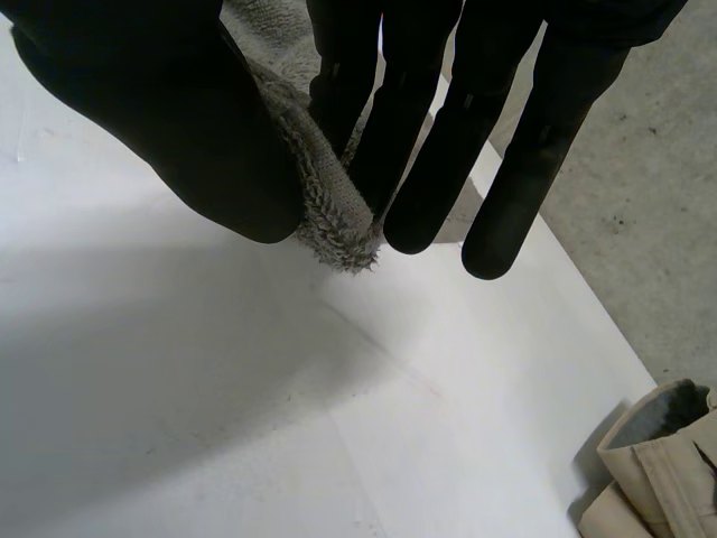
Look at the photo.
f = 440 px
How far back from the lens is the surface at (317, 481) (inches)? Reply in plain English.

The z-distance from the camera to the surface at (317, 481) is 5.8 in.

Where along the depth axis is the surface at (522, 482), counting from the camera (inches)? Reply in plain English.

The estimated depth of the surface at (522, 482) from the camera is 9.0 in.

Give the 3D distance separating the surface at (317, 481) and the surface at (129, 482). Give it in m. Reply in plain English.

Going straight from the surface at (317, 481) to the surface at (129, 482) covers 0.060 m.

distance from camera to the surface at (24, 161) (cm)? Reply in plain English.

The range from the camera to the surface at (24, 161) is 14.0 cm.

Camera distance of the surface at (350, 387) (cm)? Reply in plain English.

Measured from the camera, the surface at (350, 387) is 18.2 cm away.

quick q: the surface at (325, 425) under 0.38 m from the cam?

yep

